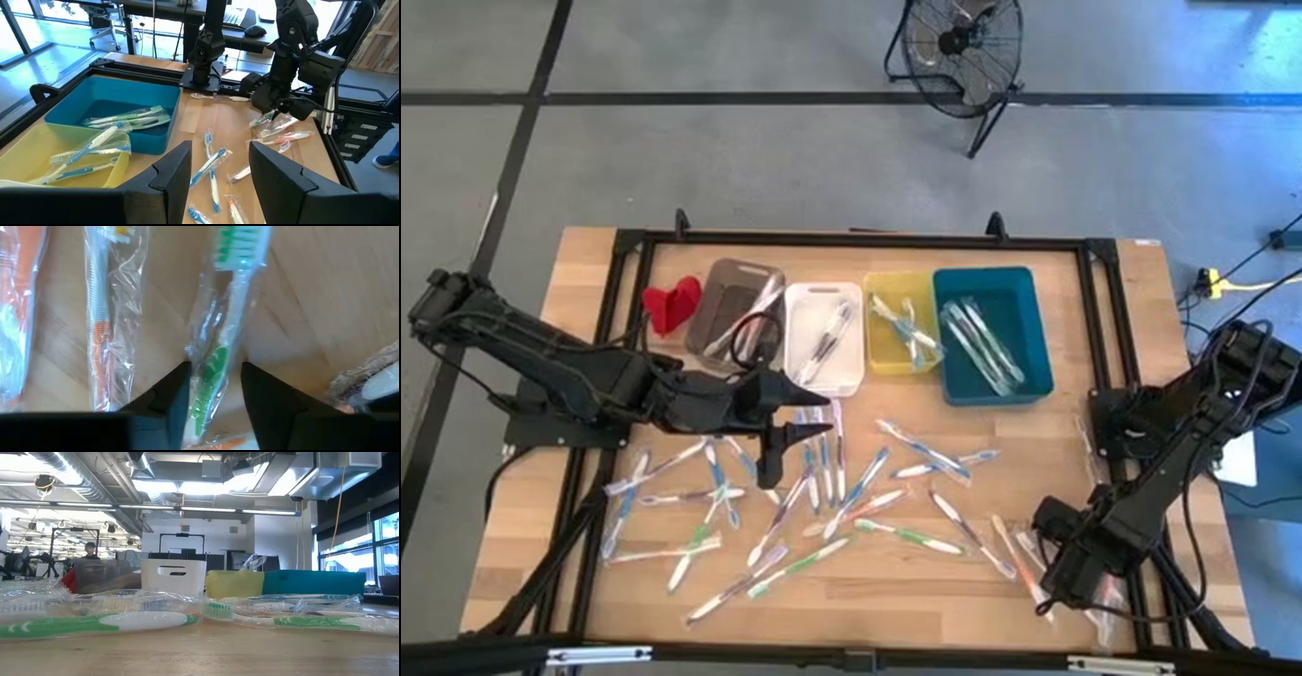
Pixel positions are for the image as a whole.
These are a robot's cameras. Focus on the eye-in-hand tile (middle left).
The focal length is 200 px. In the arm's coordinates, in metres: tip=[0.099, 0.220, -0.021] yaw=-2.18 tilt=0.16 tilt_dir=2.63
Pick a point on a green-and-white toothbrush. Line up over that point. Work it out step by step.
Green-and-white toothbrush: pixel (234, 282)
Spot straight below the gripper: (218, 371)
Offset right in the image ≈ 0.003 m
Offset up in the image ≈ 0.050 m
Image right, in the arm's axes = (cos(yaw), sin(yaw)) = (cos(-2.18), sin(-2.18)) = (-0.572, -0.820)
Image up, in the arm's axes = (-sin(yaw), cos(yaw)) = (0.820, -0.572)
Move = offset right × image right + offset up × image up = 0.003 × (-0.572, -0.820) + 0.050 × (0.820, -0.572) = (0.039, -0.031) m
Target = tip + move = (0.099, 0.220) + (0.039, -0.031) = (0.138, 0.189) m
Length of the move = √(0.039² + (-0.031)²) = 0.050 m
Lined up before moving (within 0.02 m)? 0.050 ≥ 0.02, so no
